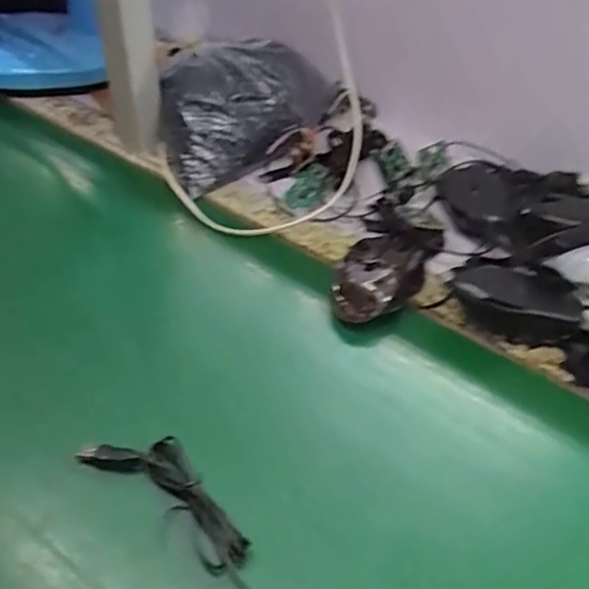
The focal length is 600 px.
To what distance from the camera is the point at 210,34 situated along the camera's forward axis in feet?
2.287

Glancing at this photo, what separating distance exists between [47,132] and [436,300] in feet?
1.646

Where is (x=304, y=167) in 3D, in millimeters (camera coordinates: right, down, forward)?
(11, -145, 676)

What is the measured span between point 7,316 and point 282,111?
0.380 meters

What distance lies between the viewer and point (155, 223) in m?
0.629

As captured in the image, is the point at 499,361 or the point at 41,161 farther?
the point at 41,161

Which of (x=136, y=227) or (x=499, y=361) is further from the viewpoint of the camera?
(x=136, y=227)

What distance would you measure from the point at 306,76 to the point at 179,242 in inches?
10.02

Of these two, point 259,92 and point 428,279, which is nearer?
point 428,279

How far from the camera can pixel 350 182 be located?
631 millimetres

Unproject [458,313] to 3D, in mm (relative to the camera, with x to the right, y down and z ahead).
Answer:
(148, 17, 536)

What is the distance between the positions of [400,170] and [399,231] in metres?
0.139

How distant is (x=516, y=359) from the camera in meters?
0.515

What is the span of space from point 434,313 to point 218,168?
0.280 meters

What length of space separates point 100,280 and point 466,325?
1.229 feet

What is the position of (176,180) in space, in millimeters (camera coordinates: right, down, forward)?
(-127, -123, 643)

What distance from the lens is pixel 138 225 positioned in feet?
2.125

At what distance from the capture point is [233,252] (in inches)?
23.50

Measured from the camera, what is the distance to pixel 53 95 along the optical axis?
0.753 m

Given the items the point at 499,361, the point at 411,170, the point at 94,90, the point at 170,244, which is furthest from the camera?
the point at 94,90

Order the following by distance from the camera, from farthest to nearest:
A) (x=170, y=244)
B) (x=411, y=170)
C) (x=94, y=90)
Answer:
1. (x=94, y=90)
2. (x=411, y=170)
3. (x=170, y=244)

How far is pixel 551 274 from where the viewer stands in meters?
0.516

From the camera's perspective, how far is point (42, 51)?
73.3cm
